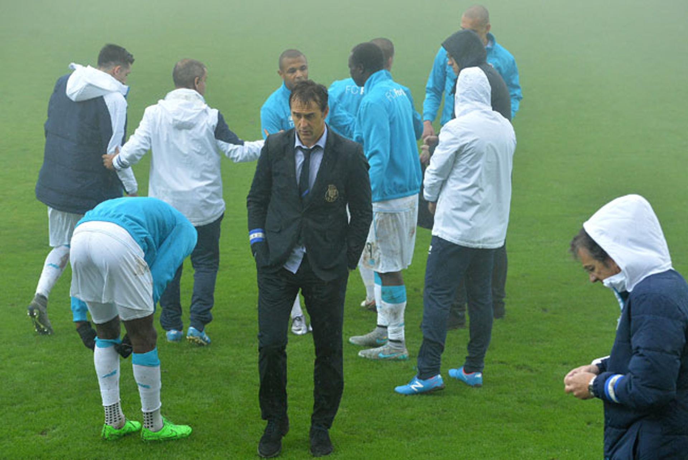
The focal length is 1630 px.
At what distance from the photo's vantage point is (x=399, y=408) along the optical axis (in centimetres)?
1123

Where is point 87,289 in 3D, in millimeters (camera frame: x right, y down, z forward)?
(-1442, 336, 9187)

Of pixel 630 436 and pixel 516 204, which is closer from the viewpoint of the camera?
pixel 630 436

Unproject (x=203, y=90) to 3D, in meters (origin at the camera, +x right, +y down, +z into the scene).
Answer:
(-1.17, -1.16, 13.61)

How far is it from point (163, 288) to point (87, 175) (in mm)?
4266

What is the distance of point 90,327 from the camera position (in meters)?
12.8

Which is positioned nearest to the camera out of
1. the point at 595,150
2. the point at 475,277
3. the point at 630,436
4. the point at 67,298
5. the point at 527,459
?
the point at 630,436

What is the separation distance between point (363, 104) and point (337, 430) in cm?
307

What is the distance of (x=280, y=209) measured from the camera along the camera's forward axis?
9.55m

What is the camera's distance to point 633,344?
6.09 m

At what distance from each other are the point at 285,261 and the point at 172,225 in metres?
0.81

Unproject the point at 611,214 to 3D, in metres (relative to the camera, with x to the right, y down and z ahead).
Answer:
(1.04, -0.06, 6.33)

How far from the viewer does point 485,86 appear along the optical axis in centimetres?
1131

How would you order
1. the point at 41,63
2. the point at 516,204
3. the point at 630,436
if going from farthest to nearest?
the point at 41,63, the point at 516,204, the point at 630,436

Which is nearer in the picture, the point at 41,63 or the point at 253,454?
the point at 253,454

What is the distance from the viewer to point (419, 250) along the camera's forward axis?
21.0 meters

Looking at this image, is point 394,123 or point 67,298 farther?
point 67,298

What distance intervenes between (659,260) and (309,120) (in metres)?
3.44

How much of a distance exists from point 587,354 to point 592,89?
26062 mm

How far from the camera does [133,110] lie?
116 feet

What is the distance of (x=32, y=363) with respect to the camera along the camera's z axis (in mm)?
12781

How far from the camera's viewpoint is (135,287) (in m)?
9.12

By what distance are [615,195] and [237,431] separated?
1674 centimetres
